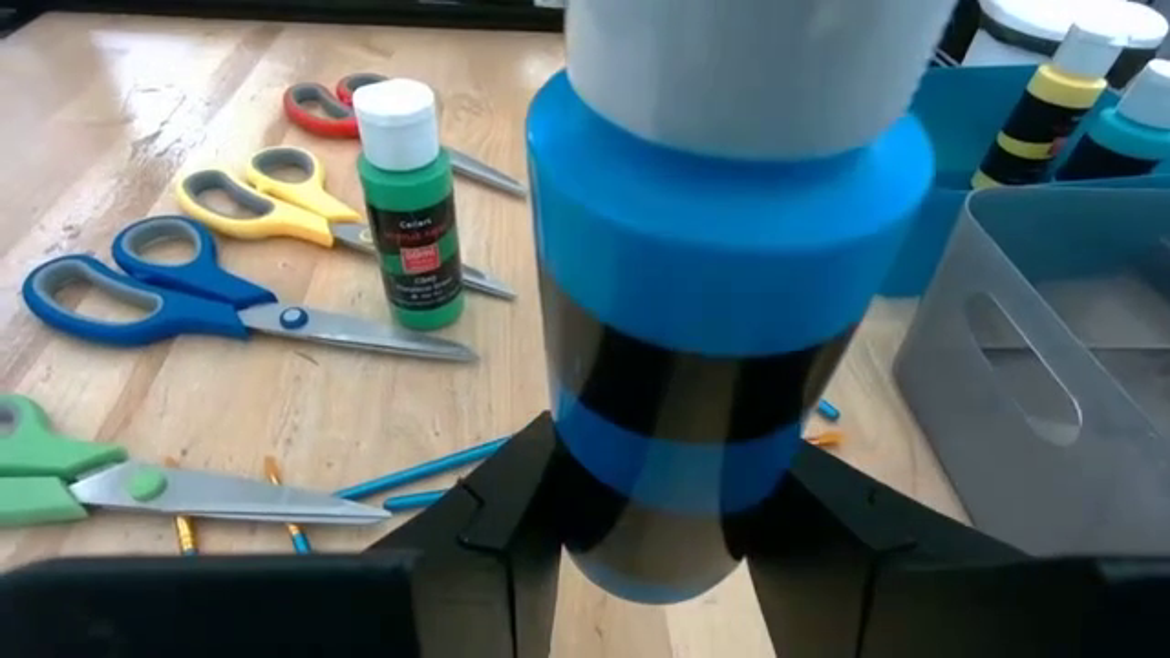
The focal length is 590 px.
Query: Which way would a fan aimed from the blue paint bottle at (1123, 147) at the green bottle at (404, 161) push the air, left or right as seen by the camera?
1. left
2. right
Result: 1
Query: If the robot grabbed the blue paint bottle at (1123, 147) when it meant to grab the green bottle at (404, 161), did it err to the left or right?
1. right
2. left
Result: 1
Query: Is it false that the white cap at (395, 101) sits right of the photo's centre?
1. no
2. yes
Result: 2
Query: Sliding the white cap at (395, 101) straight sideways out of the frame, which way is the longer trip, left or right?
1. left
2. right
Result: 2
